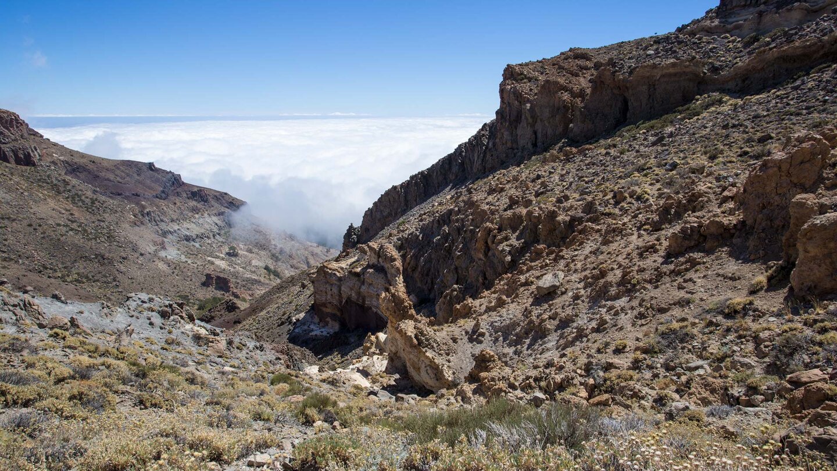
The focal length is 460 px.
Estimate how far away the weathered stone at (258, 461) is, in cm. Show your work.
Edges: (246, 461), (272, 460)
Actual span ≈ 32.6 cm
Span in pixels = √((272 − 246)² + (461 − 460)²) = 26 px
Depth = focal length × actual span ÷ span in pixels = 460 × 32.6 ÷ 26 = 576.8 cm
